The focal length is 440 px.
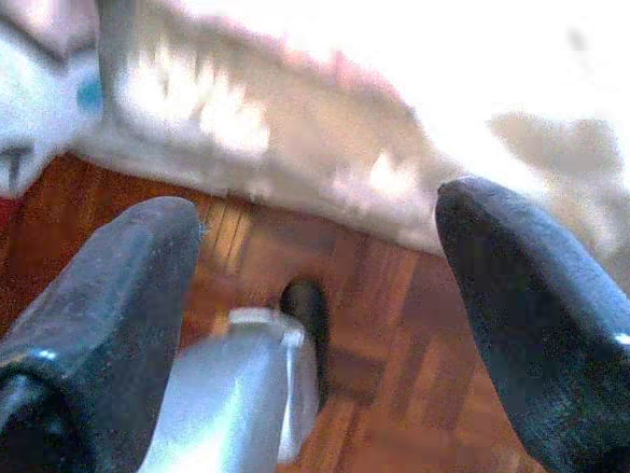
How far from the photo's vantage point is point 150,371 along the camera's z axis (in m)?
0.071

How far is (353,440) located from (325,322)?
0.635ft

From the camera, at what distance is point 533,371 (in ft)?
0.220

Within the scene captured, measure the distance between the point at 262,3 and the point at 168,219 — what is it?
160 millimetres

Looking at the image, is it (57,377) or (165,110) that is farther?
(165,110)

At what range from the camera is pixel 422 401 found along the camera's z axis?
0.656 m

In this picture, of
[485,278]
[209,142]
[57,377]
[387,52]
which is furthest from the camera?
[209,142]

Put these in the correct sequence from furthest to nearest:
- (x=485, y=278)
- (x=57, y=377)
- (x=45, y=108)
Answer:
(x=45, y=108) → (x=485, y=278) → (x=57, y=377)

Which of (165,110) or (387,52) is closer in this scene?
(387,52)

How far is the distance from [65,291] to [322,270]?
0.610m

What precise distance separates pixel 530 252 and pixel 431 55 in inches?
6.20

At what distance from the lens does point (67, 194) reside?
702 mm

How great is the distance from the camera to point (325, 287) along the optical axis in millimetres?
669

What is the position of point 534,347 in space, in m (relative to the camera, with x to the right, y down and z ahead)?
(0.034, 0.017, 0.066)

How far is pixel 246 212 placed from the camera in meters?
0.677

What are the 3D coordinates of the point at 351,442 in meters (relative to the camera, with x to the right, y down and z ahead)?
(0.056, 0.322, 0.671)

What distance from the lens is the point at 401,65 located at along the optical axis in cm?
20.2

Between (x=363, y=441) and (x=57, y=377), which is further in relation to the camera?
(x=363, y=441)

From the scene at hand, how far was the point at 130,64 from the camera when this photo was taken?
25.4cm

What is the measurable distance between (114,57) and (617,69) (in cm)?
26.0

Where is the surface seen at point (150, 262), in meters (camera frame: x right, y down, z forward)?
(-0.026, 0.004, 0.068)

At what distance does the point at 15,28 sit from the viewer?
0.207 m

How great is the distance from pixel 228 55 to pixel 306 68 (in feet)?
0.160
